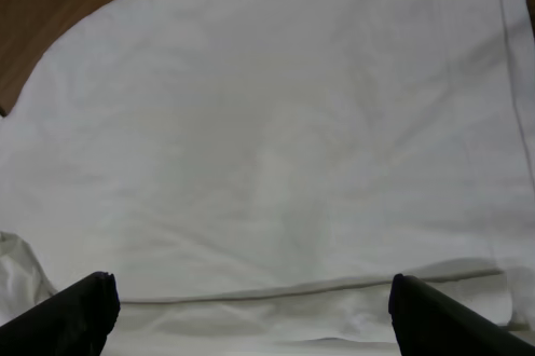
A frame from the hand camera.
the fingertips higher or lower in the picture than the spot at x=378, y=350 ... higher
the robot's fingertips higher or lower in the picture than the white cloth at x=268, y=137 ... lower
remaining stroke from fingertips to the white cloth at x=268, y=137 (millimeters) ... 147
